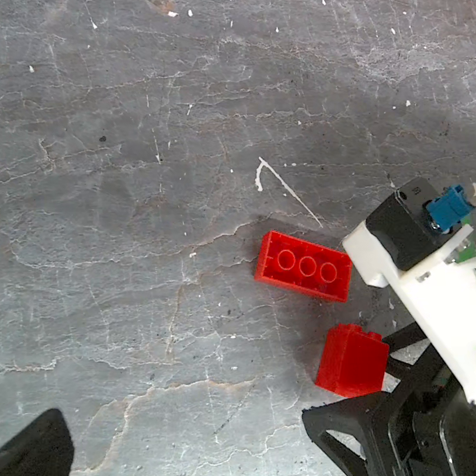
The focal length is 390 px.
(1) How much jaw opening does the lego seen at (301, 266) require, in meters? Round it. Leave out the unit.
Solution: 0.03
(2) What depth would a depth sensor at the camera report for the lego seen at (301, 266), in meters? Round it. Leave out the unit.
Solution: 0.27
